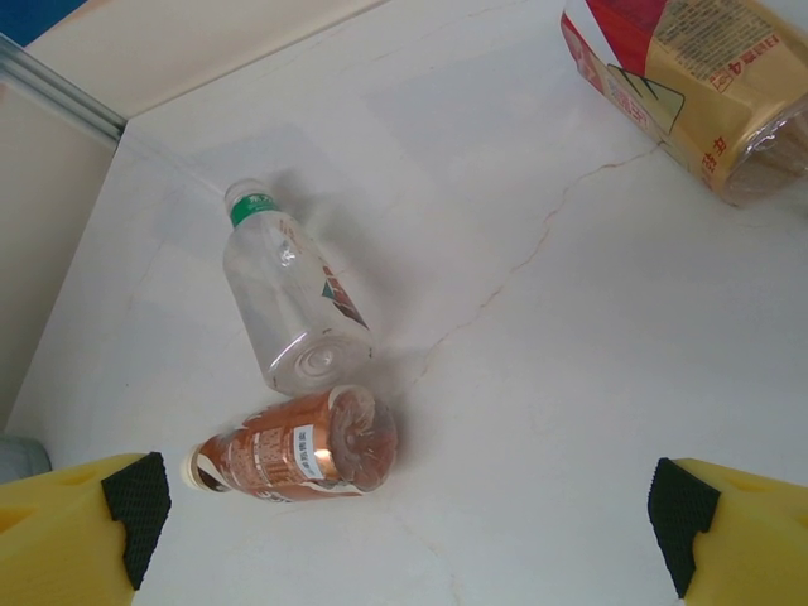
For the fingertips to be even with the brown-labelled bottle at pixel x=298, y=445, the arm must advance 0.120 meters.
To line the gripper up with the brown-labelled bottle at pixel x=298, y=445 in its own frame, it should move 0.054 meters left and 0.103 meters down.
